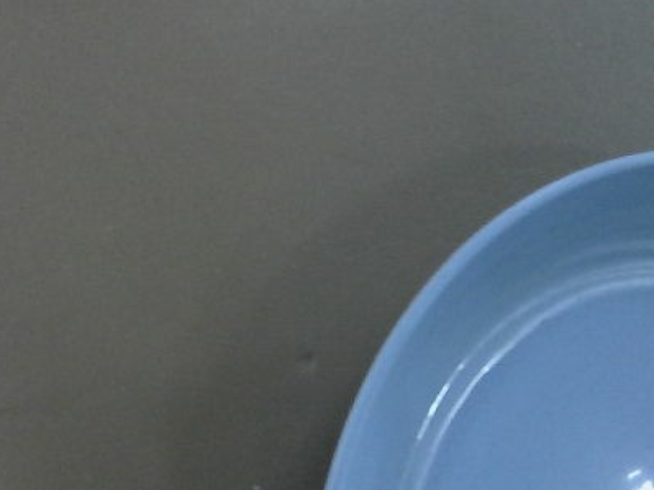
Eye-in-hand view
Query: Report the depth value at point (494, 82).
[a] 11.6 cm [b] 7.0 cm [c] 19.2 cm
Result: c
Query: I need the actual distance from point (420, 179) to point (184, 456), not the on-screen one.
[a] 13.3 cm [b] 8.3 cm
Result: b
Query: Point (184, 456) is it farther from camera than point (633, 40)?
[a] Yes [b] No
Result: b
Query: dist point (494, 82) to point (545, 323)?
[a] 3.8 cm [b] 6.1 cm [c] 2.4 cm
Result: b
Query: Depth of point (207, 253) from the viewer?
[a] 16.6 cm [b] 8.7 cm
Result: a
